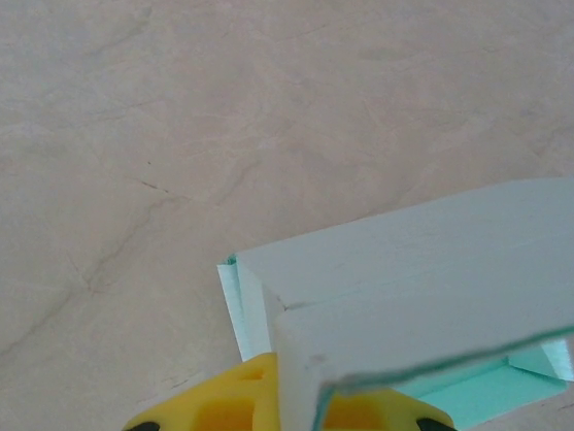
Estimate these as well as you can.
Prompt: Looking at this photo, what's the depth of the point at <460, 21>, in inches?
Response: 13.0 in.

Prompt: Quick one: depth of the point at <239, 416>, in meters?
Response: 0.070 m.

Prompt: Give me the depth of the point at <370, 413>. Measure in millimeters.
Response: 69 mm.

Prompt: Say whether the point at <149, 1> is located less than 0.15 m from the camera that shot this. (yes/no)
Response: No.

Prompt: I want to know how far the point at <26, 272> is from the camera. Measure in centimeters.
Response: 21.7 cm.

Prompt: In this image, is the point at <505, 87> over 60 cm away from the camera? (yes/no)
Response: No.

